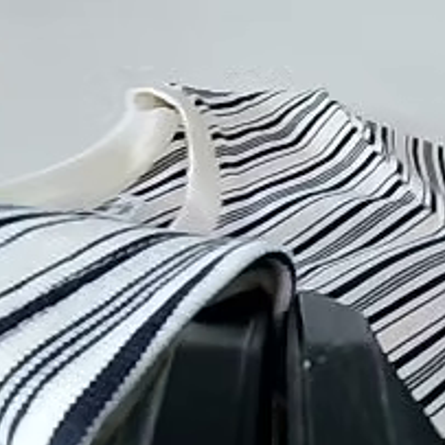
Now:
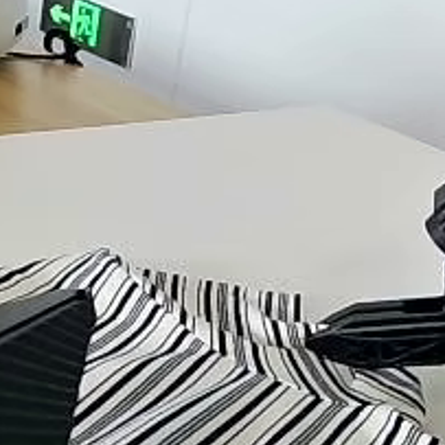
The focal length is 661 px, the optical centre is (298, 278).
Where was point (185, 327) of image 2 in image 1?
[399, 178]
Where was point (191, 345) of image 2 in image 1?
[404, 196]
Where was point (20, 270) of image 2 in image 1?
[247, 97]
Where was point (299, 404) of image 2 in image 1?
out of view
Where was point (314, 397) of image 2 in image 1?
out of view
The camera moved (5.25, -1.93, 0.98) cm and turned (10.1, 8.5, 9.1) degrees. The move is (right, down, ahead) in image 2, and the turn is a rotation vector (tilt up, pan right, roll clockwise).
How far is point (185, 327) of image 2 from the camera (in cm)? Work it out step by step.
Same point in image 1: (399, 178)
Lens distortion: small
Without the rotation = (399, 178) rotated by (-10.1, -8.5, -9.1) degrees = (292, 289)
Disparity in x = 292 − 185 = 107 px
Pixels from centre = 292 − 298 = -6 px
Depth = (focal length × move right − pixels from centre × move ahead) / disparity = (661 × 5.25 − (-6) × 0.98) / 107 = (3470.25 − (-5.88)) / 107 = 3476.13 / 107 = 32.5 cm
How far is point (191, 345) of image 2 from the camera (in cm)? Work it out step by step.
Same point in image 1: (404, 196)
Lens distortion: small
Without the rotation = (404, 196) rotated by (-10.1, -8.5, -9.1) degrees = (300, 305)
Disparity in x = 300 − 191 = 109 px
Pixels from centre = 300 − 298 = 2 px
Depth = (focal length × move right − pixels from centre × move ahead) / disparity = (661 × 5.25 − 2 × 0.98) / 109 = (3470.25 − 1.96) / 109 = 3468.29 / 109 = 31.8 cm
